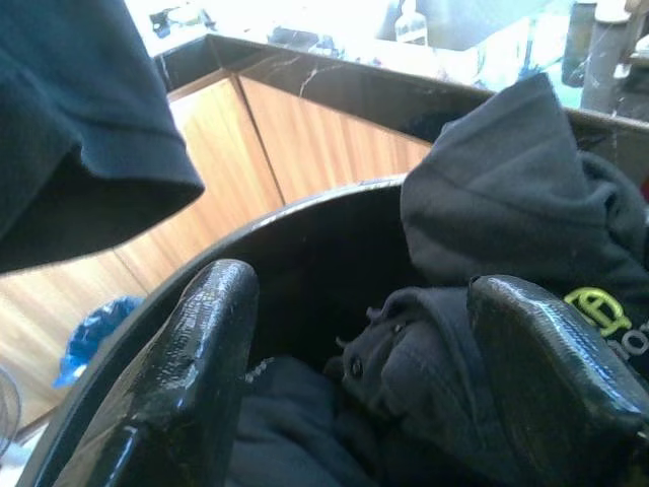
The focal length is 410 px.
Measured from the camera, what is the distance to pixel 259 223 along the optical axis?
10.48 inches

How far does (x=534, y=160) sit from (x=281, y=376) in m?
0.19

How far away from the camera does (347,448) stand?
8.08 inches

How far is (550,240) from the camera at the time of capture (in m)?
0.19

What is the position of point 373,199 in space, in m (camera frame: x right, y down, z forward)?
(0.029, -0.027, 0.263)

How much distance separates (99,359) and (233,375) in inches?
6.79

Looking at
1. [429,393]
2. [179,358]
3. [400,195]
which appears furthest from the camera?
[400,195]

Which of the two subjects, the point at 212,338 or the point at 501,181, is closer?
the point at 212,338

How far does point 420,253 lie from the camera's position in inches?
9.68

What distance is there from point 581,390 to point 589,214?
0.15 meters

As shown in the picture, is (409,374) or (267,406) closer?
(409,374)

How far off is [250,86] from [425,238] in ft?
2.67

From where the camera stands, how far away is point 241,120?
996 mm

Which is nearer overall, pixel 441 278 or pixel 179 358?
pixel 179 358

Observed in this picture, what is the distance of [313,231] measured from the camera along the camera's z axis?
0.900 feet

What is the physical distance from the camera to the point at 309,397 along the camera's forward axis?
0.24 metres

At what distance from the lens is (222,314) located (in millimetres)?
74

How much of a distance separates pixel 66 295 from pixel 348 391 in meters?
0.96

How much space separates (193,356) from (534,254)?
0.583 ft

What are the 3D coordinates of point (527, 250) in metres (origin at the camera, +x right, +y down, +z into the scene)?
(0.095, 0.004, 0.197)

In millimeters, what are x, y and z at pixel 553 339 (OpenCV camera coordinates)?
(37, 16, 68)

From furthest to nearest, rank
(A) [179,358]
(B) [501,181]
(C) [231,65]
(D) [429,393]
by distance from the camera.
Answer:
(C) [231,65] → (B) [501,181] → (D) [429,393] → (A) [179,358]

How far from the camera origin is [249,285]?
0.09 meters
